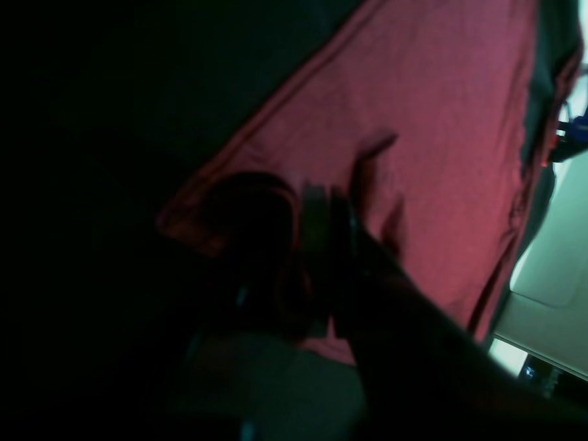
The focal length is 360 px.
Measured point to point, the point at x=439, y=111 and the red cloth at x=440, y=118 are 0.8 centimetres apart.
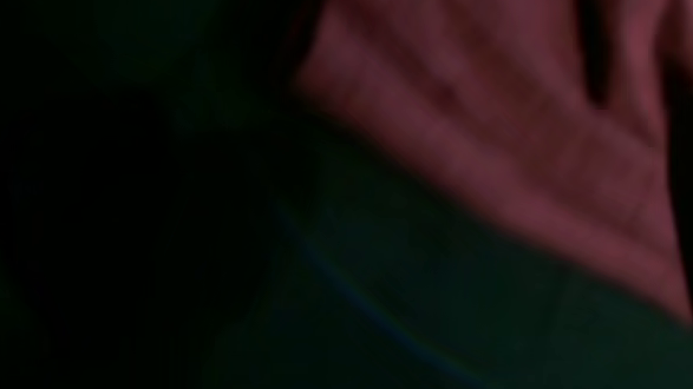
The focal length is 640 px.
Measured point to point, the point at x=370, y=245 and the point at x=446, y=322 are 4.0 centimetres apart.
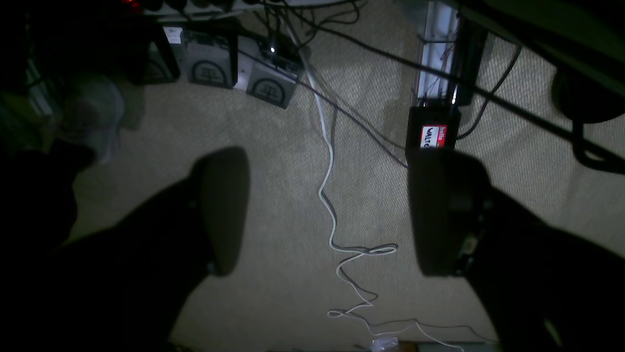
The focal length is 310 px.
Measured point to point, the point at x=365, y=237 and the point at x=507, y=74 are 59.1 centimetres apart.
